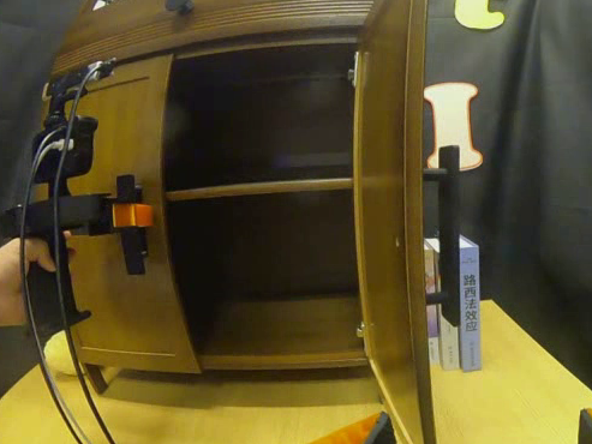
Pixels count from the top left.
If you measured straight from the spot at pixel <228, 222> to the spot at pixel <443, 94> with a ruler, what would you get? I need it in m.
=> 0.78 metres
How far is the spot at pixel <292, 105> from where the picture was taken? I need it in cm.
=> 71 centimetres
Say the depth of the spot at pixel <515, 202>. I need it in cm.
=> 100 centimetres
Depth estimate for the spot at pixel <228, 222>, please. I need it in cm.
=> 77 centimetres
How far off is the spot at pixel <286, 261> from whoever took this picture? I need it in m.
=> 0.77 metres
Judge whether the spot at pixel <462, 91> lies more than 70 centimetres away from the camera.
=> yes
